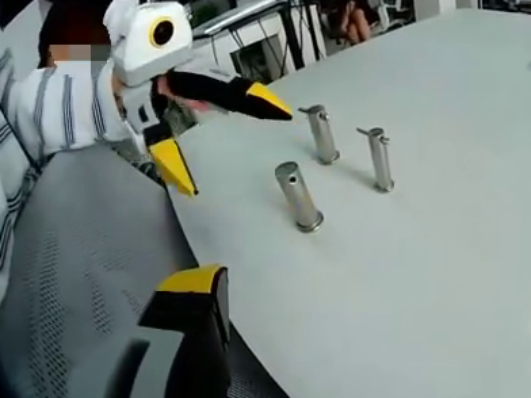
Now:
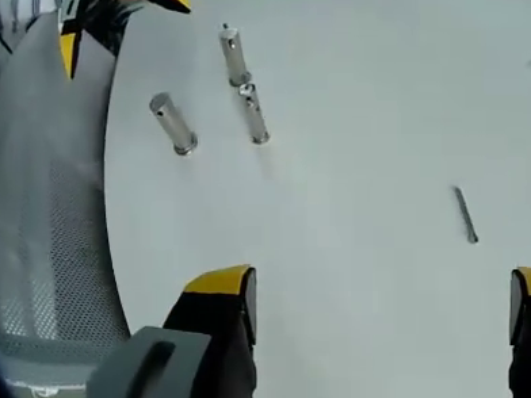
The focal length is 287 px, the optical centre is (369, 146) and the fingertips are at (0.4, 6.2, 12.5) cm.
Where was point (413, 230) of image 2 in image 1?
out of view
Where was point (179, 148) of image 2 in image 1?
[306, 226]
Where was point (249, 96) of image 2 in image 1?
[379, 138]
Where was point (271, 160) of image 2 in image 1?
[406, 197]
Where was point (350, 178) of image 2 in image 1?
[477, 180]
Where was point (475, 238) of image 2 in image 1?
out of view
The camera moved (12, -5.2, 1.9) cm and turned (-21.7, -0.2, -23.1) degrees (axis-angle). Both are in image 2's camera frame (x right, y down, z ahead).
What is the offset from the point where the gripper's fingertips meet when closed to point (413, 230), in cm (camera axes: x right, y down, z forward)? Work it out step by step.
Match in image 1: out of view, so can't triangulate
Depth ≈ 22.1 cm
Right of the camera ≈ 3.6 cm
Down from the camera ≈ 6.8 cm
Offset = (right, down, depth) - fingertips = (3.6, 6.8, 22.1) - (0.4, 6.2, 12.5) = (3.2, 0.6, 9.6) cm
If I closed now, would that point be between the fingertips? no
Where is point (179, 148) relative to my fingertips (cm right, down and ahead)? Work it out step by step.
Match in image 1: (306, 226)
Lens distortion: too large to triangulate
Depth ≈ 22.6 cm
Right of the camera ≈ -17.7 cm
Down from the camera ≈ 0.2 cm
Offset = (right, down, depth) - fingertips = (-17.7, 0.2, 22.6) - (0.4, 6.2, 12.5) = (-18.1, -6.0, 10.1) cm
If I closed now, would that point be between the fingertips? no
